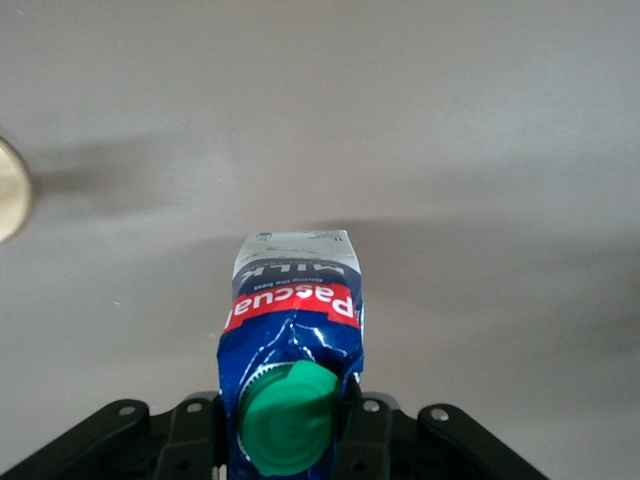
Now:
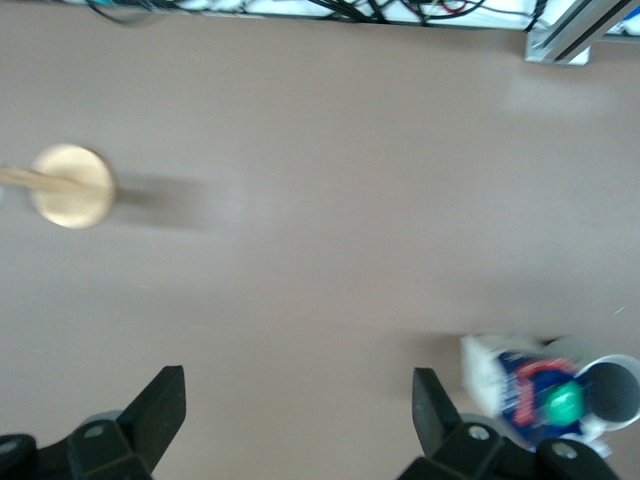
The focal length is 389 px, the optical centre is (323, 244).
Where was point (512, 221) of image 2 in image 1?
[602, 90]
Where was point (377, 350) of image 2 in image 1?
[454, 303]
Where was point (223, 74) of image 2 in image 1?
out of view
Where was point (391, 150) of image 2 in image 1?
[421, 24]
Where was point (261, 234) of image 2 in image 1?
[265, 190]
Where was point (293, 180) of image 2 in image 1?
[291, 101]
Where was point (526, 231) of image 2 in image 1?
[622, 99]
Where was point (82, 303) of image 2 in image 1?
[39, 347]
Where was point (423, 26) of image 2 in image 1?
out of view
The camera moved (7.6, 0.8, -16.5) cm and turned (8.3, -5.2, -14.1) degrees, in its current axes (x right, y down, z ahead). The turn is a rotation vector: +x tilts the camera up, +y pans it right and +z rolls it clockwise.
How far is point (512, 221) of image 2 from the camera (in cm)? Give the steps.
Same point in image 1: (602, 90)
Lens distortion: small
With the camera's turn undone = (602, 90) rotated by (-8.3, 5.2, 14.1) degrees = (672, 221)
Disparity in x = 672 - 512 = 160 px
Pixels from centre = 672 - 323 = 349 px
Depth = (focal length * move right - pixels from centre * move ahead) / disparity = (389 * 7.6 - 349 * (-16.5)) / 160 = (2956.4 - (-5758.5)) / 160 = 8714.9 / 160 = 54.5 cm
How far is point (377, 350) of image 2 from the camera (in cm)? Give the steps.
Same point in image 1: (454, 303)
Lens distortion: small
With the camera's turn undone = (454, 303) rotated by (-8.3, 5.2, 14.1) degrees = (473, 403)
Disparity in x = 473 - 377 = 96 px
Pixels from centre = 473 - 323 = 150 px
Depth = (focal length * move right - pixels from centre * move ahead) / disparity = (389 * 7.6 - 150 * (-16.5)) / 96 = (2956.4 - (-2475)) / 96 = 5431.4 / 96 = 56.6 cm
